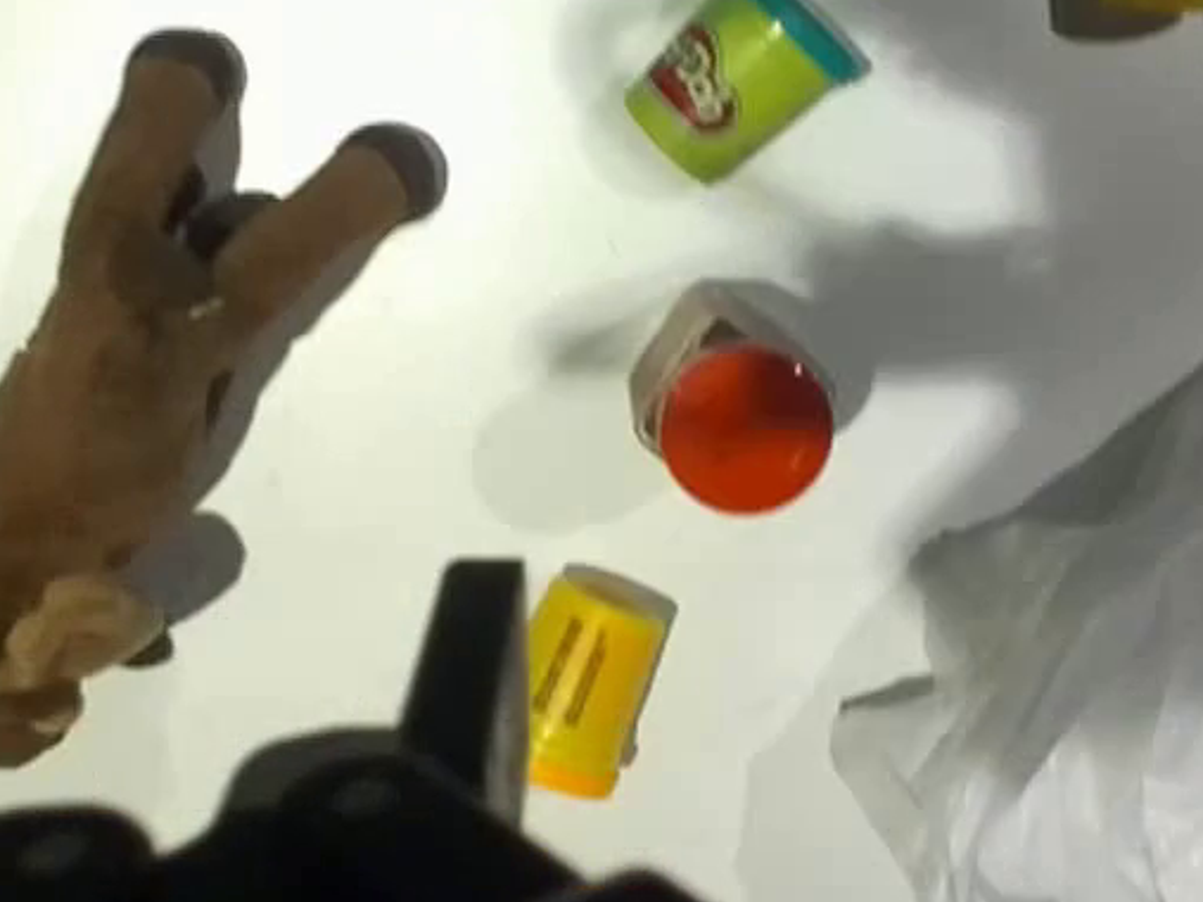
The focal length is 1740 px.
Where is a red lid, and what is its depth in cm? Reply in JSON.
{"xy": [741, 435], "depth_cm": 43.7}
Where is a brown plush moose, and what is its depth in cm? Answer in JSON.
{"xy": [181, 274], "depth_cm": 45.2}
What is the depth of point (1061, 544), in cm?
52.7
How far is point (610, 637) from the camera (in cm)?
53.8
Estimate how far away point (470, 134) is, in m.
0.53
